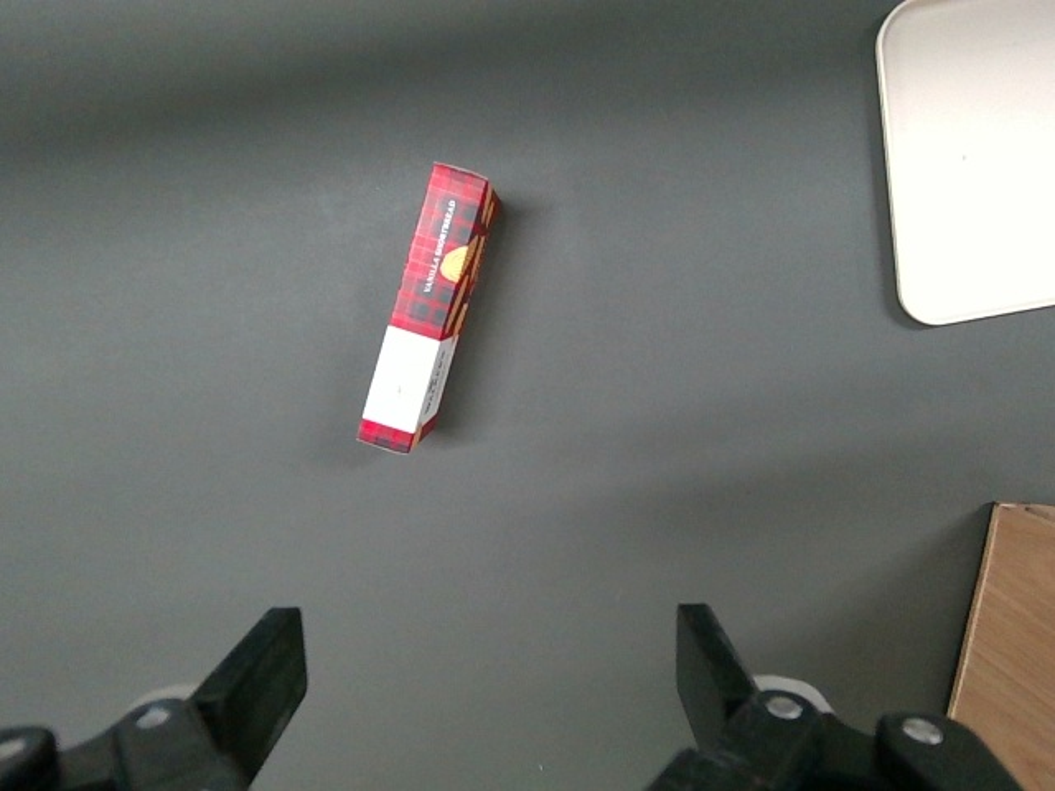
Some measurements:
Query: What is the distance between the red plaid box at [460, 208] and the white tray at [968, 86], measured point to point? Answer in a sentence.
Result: Measured in 3D, the distance from the red plaid box at [460, 208] to the white tray at [968, 86] is 16.3 inches.
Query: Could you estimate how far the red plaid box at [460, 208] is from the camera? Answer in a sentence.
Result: The depth of the red plaid box at [460, 208] is 17.5 inches.
